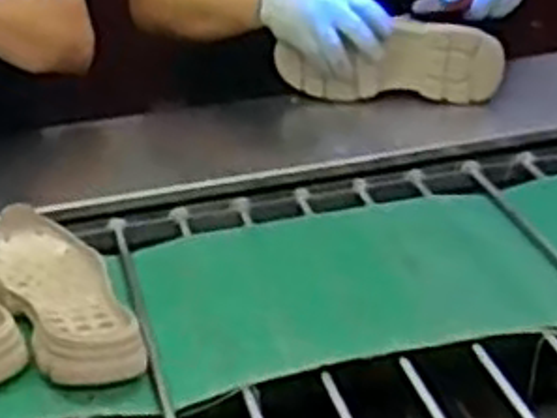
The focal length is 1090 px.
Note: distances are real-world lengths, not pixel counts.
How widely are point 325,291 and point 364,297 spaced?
39mm

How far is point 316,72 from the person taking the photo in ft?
4.514

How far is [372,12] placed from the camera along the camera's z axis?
132.6 centimetres

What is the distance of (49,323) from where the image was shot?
967 millimetres

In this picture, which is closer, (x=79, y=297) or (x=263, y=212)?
(x=79, y=297)

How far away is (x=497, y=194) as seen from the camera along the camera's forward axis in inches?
48.06

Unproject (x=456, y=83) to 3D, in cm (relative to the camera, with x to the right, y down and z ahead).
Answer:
(21.6, -15.2, 133.4)

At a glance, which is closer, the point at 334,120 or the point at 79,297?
the point at 79,297

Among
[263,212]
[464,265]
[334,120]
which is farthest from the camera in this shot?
[334,120]

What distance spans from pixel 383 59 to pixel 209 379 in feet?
1.841

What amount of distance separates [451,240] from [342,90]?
0.326 meters

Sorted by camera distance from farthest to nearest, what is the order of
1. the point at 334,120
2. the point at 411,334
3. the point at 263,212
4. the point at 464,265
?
the point at 334,120 → the point at 263,212 → the point at 464,265 → the point at 411,334

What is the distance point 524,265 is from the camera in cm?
107.4

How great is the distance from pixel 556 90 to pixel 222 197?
1.501 feet

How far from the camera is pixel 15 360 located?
3.044ft

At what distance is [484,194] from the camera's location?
121.9 centimetres

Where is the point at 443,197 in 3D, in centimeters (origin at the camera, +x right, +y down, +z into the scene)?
(18.4, -1.2, 121.5)

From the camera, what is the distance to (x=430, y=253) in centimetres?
110.4

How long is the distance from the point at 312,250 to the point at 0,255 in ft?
1.024

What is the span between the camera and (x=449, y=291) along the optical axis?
40.53 inches

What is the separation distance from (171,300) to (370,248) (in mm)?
215

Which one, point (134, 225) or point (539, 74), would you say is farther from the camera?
point (539, 74)

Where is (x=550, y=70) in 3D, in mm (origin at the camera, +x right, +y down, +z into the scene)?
(350, -178, 1416)
